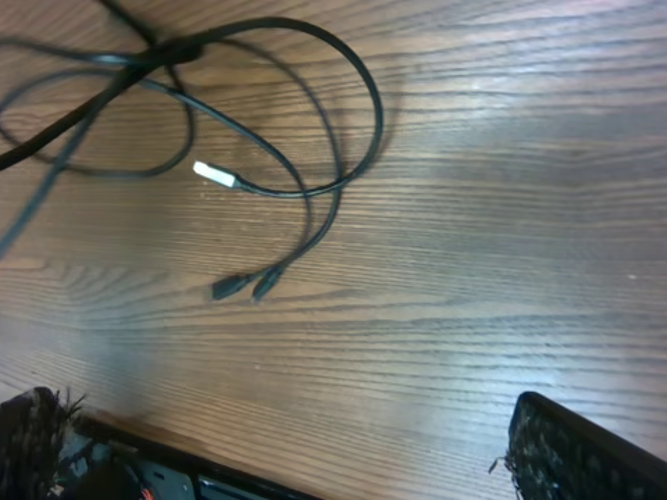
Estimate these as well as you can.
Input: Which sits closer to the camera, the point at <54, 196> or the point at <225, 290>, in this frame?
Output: The point at <225, 290>, I think.
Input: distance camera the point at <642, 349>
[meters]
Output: Approximately 0.266 m.
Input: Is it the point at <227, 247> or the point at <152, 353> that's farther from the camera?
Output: The point at <152, 353> is further.
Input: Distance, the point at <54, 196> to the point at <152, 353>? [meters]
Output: They're about 0.188 m apart.
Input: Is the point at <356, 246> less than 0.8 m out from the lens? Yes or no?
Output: yes
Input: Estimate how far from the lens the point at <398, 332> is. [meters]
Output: 0.323 m from the camera.
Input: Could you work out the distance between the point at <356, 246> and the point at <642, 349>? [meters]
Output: About 0.174 m, straight-line.
